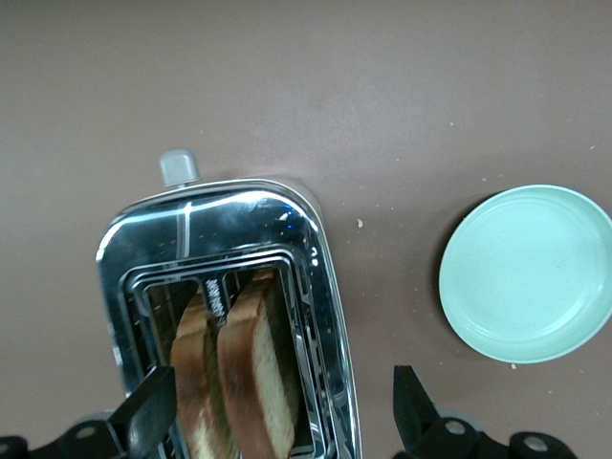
Query: What forward distance along the gripper's axis separates the fingertips from the slice @ (258,365), in centimeters? Roughly is fine. Format: JSON
Result: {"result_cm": 4}
Query: Give the along-axis distance from the fingertip plane to the pale green plate @ (526,270). Answer in centimeters. Roughly is fine. Format: JSON
Result: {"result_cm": 25}
Query: is it lined up with the slice @ (258,365) within 4 cm or not
Format: JSON
Result: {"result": true}
Query: Estimate how far the pale green plate @ (526,270) sits to the left or right of the gripper tips. Answer in centimeters. Roughly is fine. Format: JSON Positive means left.
Result: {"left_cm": -25}
